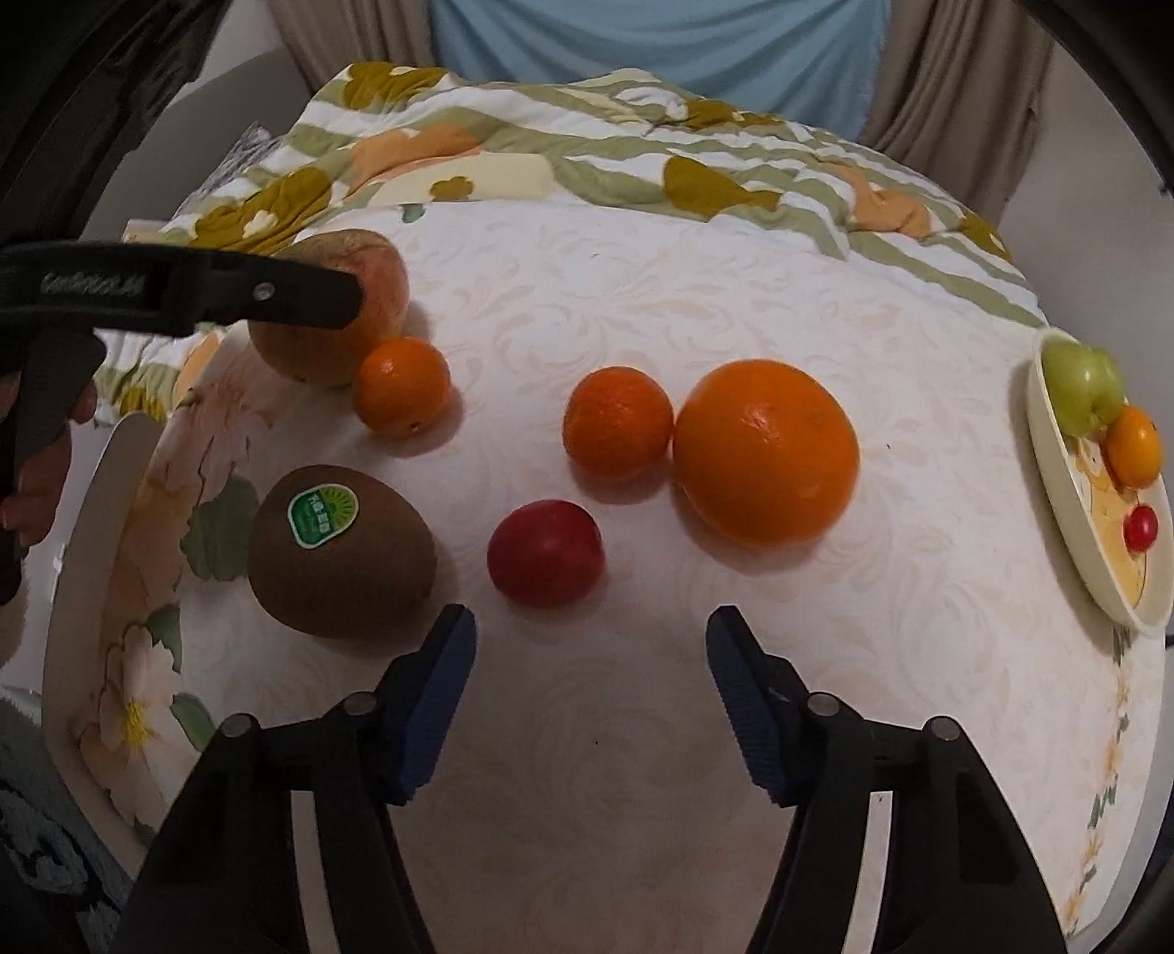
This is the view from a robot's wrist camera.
1. Seen from the reverse side of a transparent slide of this photo, which side of the green sticker at (323, 516) is the small red fruit at (547, 555) on: left or right?
(1) left (2) right
(1)
2. From the camera's viewpoint, should the small red fruit at (547, 555) be moved right or left to close the sideways gap to the green sticker at (323, 516)?
(1) left (2) right
(1)
